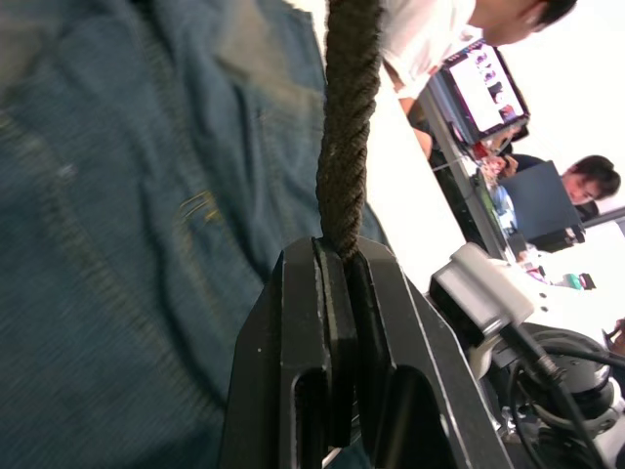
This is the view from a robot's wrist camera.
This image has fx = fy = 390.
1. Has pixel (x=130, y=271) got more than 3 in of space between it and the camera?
Yes.
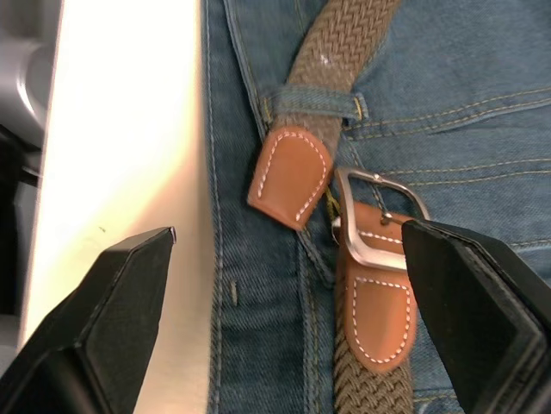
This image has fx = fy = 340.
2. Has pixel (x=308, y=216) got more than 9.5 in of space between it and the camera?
No.
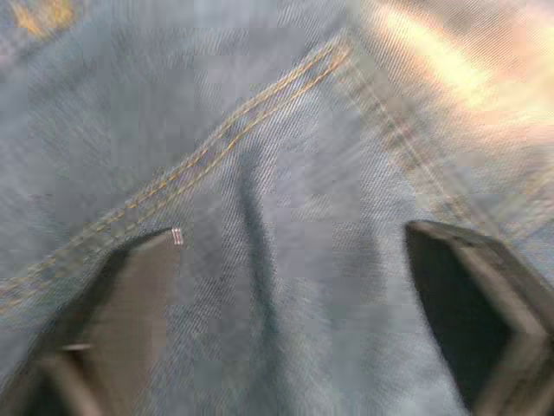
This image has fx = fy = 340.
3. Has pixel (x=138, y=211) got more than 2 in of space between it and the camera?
Yes.
